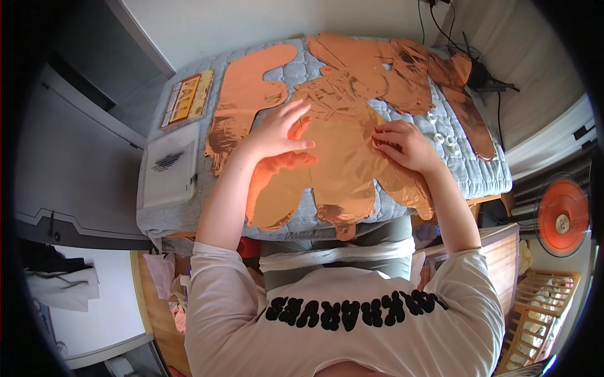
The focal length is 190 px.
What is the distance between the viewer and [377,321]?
225mm

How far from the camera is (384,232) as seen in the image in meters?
0.551

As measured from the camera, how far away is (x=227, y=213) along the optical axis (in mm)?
342

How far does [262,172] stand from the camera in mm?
408

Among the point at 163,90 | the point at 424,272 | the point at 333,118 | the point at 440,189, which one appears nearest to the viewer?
the point at 440,189

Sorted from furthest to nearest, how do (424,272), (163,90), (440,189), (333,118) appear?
(424,272) → (163,90) → (333,118) → (440,189)

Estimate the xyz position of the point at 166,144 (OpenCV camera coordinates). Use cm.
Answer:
(-39.7, -14.4, 41.6)

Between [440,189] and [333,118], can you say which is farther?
[333,118]

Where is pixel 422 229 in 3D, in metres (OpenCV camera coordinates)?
(0.656, 0.194, 0.970)

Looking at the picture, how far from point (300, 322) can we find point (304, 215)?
0.206m

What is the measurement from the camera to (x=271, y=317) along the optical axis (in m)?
0.263

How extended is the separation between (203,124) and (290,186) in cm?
30.6

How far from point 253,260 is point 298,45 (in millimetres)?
739

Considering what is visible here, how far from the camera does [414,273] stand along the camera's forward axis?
62.2 cm

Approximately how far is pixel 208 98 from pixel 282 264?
1.791 ft

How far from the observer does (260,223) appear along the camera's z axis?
0.379 metres

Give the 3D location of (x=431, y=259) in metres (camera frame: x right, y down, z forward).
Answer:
(0.495, 0.258, 0.640)

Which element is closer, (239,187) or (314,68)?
(239,187)

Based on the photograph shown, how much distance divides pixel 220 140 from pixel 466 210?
59.1 centimetres

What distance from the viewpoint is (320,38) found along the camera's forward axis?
482 mm

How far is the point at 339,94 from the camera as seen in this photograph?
0.426m

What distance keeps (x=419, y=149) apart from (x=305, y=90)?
30.3 cm

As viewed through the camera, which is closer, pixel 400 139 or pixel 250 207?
pixel 400 139
